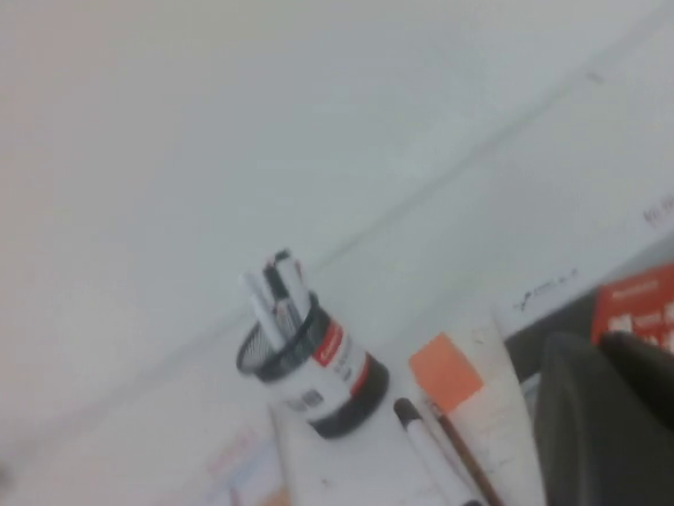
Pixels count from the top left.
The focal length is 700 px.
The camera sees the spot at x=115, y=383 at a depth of 101.1 centimeters.
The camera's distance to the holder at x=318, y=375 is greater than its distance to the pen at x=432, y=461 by 9.9 centimeters.
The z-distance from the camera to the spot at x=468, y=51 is 77.4 centimeters.
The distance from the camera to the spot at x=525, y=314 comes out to 51.4 centimeters.
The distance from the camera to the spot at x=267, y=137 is 81.4 centimeters.
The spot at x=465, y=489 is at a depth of 42.6 centimeters.
